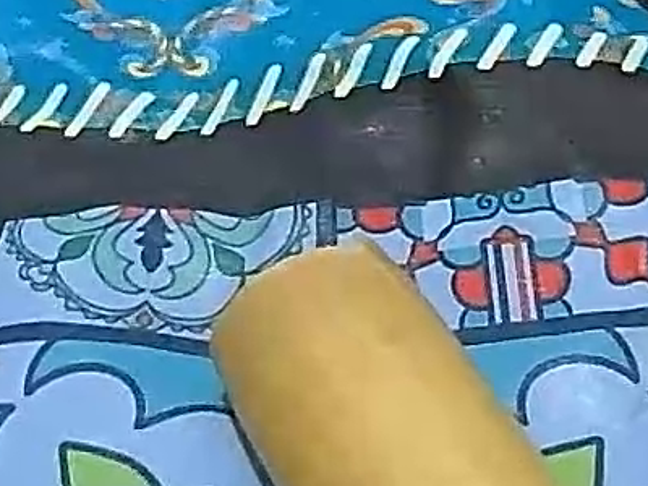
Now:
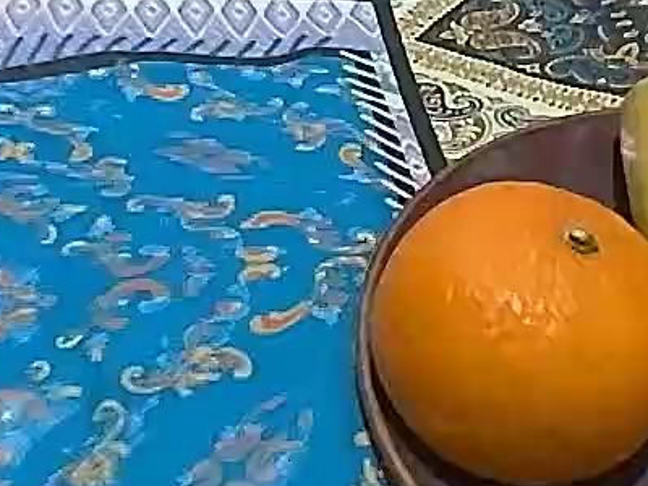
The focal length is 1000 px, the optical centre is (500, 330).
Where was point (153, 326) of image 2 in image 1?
out of view
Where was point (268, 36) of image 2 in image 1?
out of view
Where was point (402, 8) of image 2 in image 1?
out of view
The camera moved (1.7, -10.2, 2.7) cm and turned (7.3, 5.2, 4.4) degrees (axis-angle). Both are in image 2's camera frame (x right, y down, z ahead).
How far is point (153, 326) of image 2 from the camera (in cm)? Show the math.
Match in image 1: out of view, so can't triangulate
Depth ≈ 24.0 cm
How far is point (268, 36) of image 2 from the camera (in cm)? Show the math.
Match in image 1: out of view, so can't triangulate
Depth ≈ 36.7 cm
